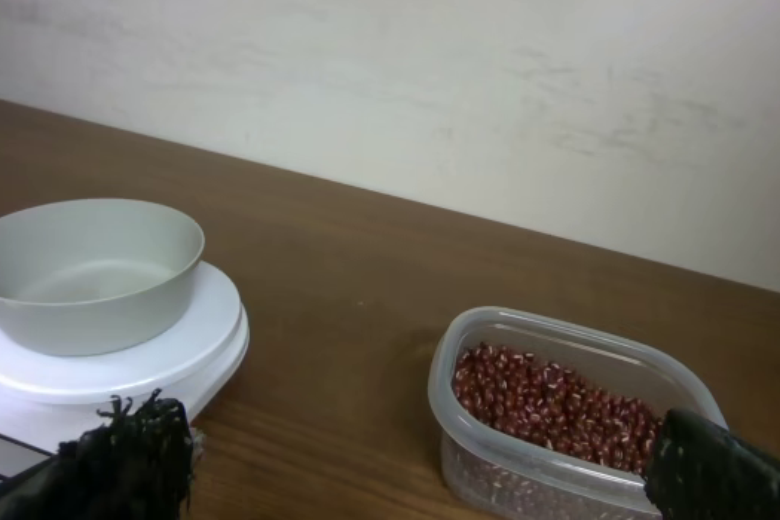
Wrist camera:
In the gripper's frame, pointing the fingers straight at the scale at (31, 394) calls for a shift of 20.4 cm to the left and 9.7 cm down.
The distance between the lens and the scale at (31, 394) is 24.5 cm.
